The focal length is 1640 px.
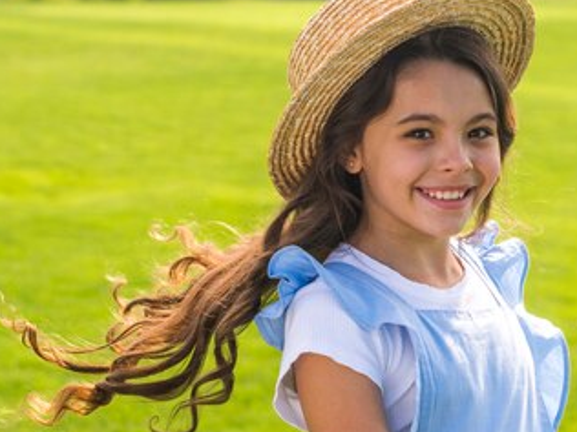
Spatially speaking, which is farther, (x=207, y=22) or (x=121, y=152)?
(x=207, y=22)

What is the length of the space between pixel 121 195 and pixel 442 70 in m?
7.15

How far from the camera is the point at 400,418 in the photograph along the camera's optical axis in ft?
7.02

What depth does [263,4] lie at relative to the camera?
26.2 meters

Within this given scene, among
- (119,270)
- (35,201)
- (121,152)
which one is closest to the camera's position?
(119,270)

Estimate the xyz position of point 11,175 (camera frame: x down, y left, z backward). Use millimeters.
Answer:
(-240, 1657, -9892)

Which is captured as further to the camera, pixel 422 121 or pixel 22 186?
pixel 22 186

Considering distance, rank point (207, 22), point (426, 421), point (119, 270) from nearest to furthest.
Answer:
point (426, 421)
point (119, 270)
point (207, 22)

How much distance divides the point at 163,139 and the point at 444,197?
9335mm

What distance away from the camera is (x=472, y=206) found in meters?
2.21

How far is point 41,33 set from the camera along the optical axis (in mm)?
18878

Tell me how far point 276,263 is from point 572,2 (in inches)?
1050

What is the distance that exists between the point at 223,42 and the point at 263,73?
3147mm

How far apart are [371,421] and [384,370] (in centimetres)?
11

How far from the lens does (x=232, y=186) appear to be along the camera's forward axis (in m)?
9.74

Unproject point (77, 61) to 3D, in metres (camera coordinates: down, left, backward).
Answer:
(-1.52, 2.07, -16.22)

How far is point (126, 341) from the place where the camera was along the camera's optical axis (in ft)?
8.42

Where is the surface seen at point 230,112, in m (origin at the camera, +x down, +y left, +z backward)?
(-0.82, 0.45, -12.92)

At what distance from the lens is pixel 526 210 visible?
29.7ft

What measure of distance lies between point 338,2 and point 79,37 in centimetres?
1655

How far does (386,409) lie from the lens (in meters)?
2.13

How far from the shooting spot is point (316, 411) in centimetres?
203

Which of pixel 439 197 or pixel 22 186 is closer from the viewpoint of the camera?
pixel 439 197
